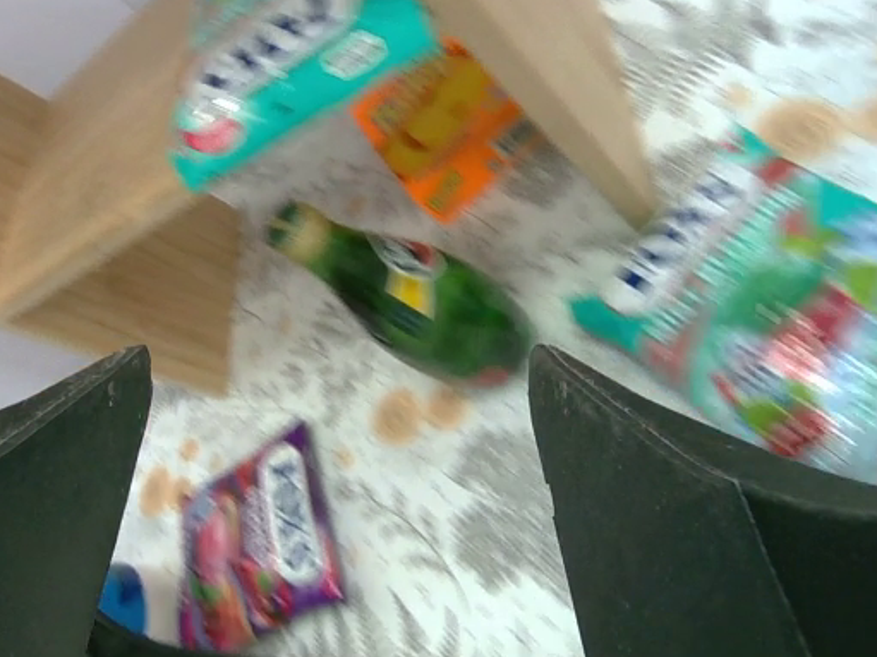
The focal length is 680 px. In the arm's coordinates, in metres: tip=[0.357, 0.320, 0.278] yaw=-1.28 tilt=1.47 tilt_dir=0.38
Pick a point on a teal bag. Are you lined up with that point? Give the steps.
Teal bag: at (302, 19)
Spot straight below the gripper: (714, 535)
Offset right in the picture: about -0.037 m
Offset up in the picture: about 0.169 m
Picture right, in the arm's axes = (cos(yaw), sin(yaw)) = (cos(-1.28), sin(-1.28)) = (0.287, -0.958)
Picture up, in the arm's axes = (-sin(yaw), cos(yaw)) = (0.958, 0.287)
Move = offset right * picture right + offset up * picture up = -0.037 * (0.287, -0.958) + 0.169 * (0.958, 0.287) = (0.151, 0.084) m
Target = tip + move = (0.357, 0.320) + (0.151, 0.084) = (0.508, 0.404) m
Length of the move = sqrt(0.151^2 + 0.084^2) = 0.173 m
Lined up (within 0.02 m)? 0.173 >= 0.02, so no
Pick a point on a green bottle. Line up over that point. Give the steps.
Green bottle: at (424, 304)
Spot straight below the gripper: (714, 535)
Offset right in the picture: about -0.077 m
Offset up in the picture: about 0.106 m
Picture right, in the arm's axes = (cos(yaw), sin(yaw)) = (cos(-1.28), sin(-1.28)) = (0.287, -0.958)
Picture up, in the arm's axes = (-sin(yaw), cos(yaw)) = (0.958, 0.287)
Move = offset right * picture right + offset up * picture up = -0.077 * (0.287, -0.958) + 0.106 * (0.958, 0.287) = (0.079, 0.104) m
Target = tip + move = (0.357, 0.320) + (0.079, 0.104) = (0.436, 0.424) m
Length of the move = sqrt(0.079^2 + 0.104^2) = 0.131 m
Lined up before the move (within 0.02 m)? 0.131 >= 0.02, so no
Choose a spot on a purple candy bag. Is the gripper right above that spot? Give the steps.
Purple candy bag: at (261, 560)
Spot straight below the gripper: (714, 535)
Offset right in the picture: about -0.277 m
Offset up in the picture: about 0.016 m (measured parallel to the ground, though from here the point appears below the landing spot)
Picture right, in the arm's axes = (cos(yaw), sin(yaw)) = (cos(-1.28), sin(-1.28)) = (0.287, -0.958)
Picture up, in the arm's axes = (-sin(yaw), cos(yaw)) = (0.958, 0.287)
Move = offset right * picture right + offset up * picture up = -0.277 * (0.287, -0.958) + 0.016 * (0.958, 0.287) = (-0.064, 0.270) m
Target = tip + move = (0.357, 0.320) + (-0.064, 0.270) = (0.293, 0.590) m
Length of the move = sqrt((-0.064)^2 + 0.270^2) = 0.277 m
Lined up (within 0.02 m)? 0.277 >= 0.02, so no
